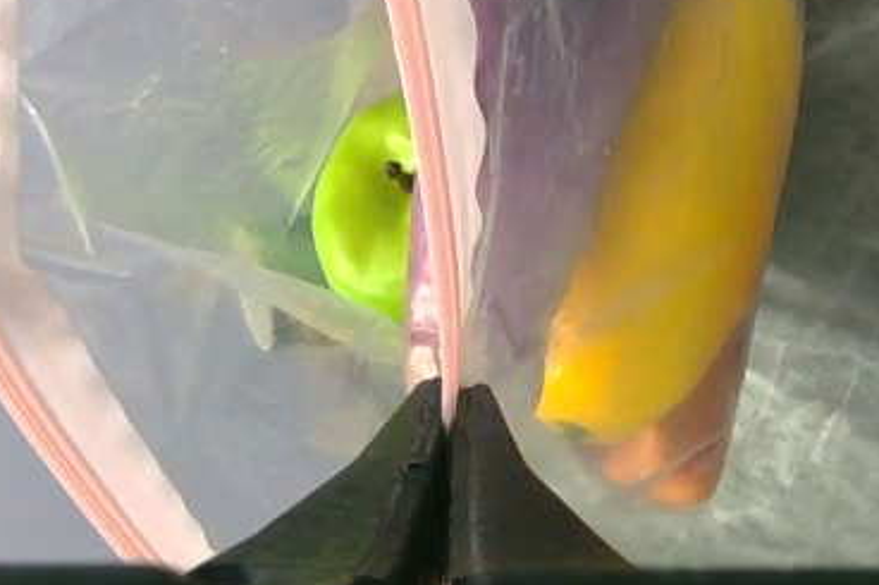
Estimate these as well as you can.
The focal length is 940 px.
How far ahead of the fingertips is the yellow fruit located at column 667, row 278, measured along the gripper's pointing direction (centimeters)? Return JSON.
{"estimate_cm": 6}
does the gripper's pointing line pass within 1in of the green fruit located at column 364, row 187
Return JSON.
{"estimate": false}
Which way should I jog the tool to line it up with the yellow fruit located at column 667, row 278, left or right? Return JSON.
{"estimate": "right"}
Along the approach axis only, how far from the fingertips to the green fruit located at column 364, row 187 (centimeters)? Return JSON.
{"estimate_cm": 12}
